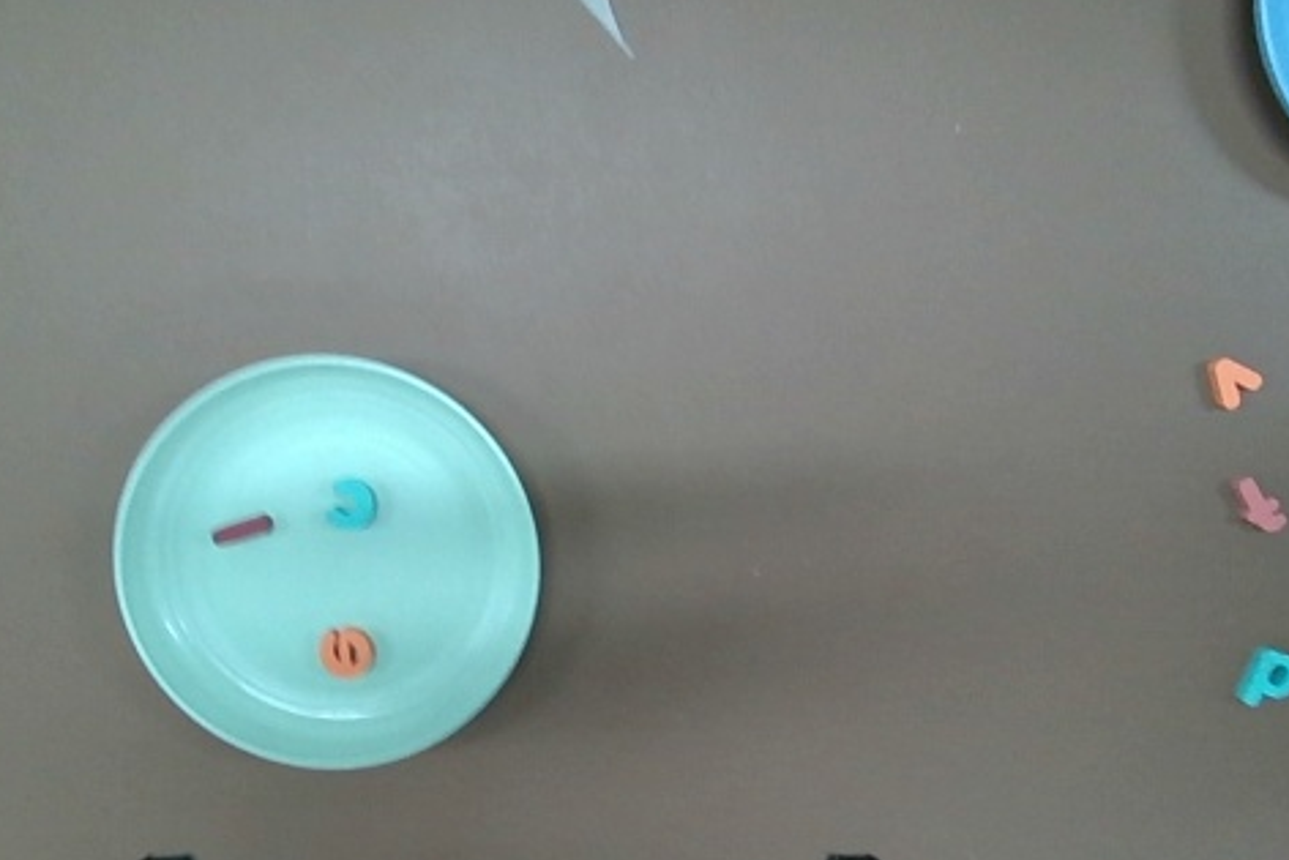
How wide must the gripper open to fit around the green plate at (x=279, y=440)?
Answer:
197 mm
How far away does the green plate at (x=279, y=440) sit from the point where this was shot?
Answer:
505 mm
